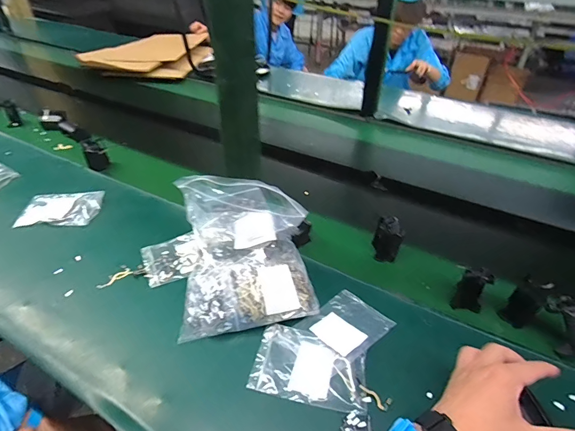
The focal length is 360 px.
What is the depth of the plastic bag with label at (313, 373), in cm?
48.2
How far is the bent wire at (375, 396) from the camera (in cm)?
45.0
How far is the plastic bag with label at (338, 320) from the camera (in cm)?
52.5
